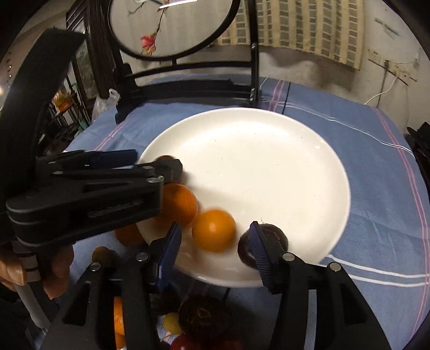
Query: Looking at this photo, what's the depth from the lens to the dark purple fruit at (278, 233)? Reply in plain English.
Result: The dark purple fruit at (278, 233) lies at roughly 0.126 m from the camera.
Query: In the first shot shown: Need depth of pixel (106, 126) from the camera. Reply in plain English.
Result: From where the picture was taken, pixel (106, 126) is about 0.352 m away.
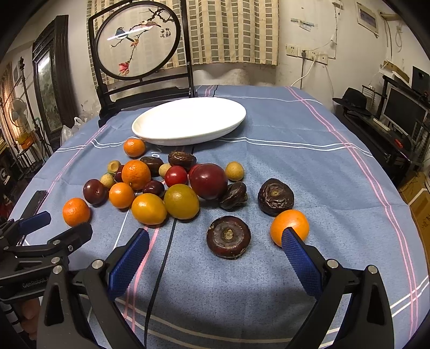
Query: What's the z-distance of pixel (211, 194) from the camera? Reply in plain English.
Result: The range from the camera to pixel (211, 194) is 0.173 m.
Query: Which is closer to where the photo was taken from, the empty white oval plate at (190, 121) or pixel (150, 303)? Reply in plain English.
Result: Looking at the empty white oval plate at (190, 121) and pixel (150, 303), the camera sits closer to pixel (150, 303).
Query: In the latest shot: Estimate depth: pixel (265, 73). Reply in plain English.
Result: The camera sees pixel (265, 73) at a depth of 0.934 m.
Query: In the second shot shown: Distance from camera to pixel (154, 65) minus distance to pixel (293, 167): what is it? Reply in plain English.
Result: Relative to pixel (293, 167), pixel (154, 65) is further back by 0.168 m.
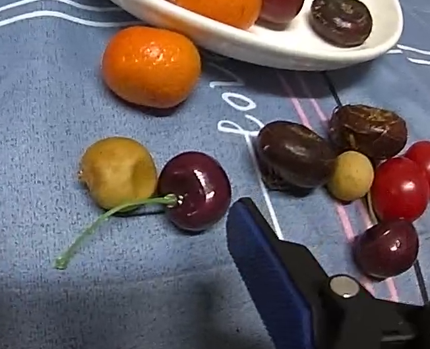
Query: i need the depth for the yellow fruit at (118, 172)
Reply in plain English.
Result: From where the picture was taken, the yellow fruit at (118, 172) is about 0.136 m away.
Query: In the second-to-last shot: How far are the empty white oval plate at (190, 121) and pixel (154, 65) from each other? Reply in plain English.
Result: Straight-line distance, the empty white oval plate at (190, 121) to pixel (154, 65): 0.270 m.
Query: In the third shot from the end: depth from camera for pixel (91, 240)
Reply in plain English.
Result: The camera is separated from pixel (91, 240) by 0.163 m.
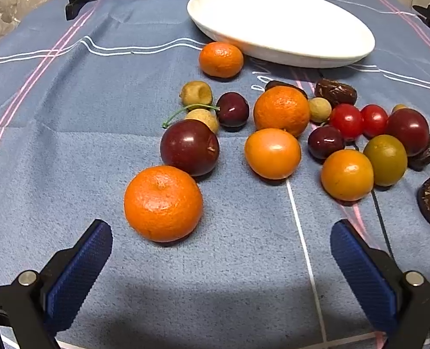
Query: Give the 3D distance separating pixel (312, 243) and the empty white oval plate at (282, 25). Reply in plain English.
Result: The distance separating pixel (312, 243) and the empty white oval plate at (282, 25) is roughly 0.308 m.
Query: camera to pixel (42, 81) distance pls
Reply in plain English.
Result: The picture puts pixel (42, 81) at a depth of 0.247 m.
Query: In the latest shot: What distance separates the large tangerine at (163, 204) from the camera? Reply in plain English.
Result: The large tangerine at (163, 204) lies at roughly 0.134 m from the camera.
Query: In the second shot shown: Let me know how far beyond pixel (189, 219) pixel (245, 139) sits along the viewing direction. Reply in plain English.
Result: The extra depth of pixel (245, 139) over pixel (189, 219) is 0.121 m.
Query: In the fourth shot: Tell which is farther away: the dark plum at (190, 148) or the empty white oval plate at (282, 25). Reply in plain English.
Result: When the dark plum at (190, 148) and the empty white oval plate at (282, 25) are compared by camera distance, the farther is the empty white oval plate.
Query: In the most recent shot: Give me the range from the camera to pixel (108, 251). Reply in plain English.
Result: Seen from the camera, pixel (108, 251) lies at a depth of 0.107 m.
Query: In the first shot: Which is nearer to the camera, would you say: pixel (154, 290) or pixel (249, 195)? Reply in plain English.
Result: Depth-wise, of pixel (154, 290) and pixel (249, 195), the nearer is pixel (154, 290).
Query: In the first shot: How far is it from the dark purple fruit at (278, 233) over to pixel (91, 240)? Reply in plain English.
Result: distance from the dark purple fruit at (278, 233) to pixel (91, 240) is roughly 0.222 m
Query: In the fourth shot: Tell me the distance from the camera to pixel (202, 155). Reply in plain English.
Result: The camera is separated from pixel (202, 155) by 0.165 m.
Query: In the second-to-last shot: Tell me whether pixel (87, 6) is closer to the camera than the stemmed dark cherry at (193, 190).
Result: No.
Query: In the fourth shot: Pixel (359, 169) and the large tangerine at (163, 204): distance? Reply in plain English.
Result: The actual distance between pixel (359, 169) and the large tangerine at (163, 204) is close to 0.121 m.
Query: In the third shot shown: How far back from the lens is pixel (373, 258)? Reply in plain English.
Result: Pixel (373, 258) sits 0.158 m from the camera.
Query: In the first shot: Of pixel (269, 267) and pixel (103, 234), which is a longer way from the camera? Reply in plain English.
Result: Looking at pixel (269, 267) and pixel (103, 234), the one further back is pixel (103, 234).
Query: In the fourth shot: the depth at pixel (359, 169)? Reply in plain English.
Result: Measured from the camera, pixel (359, 169) is 0.153 m away.
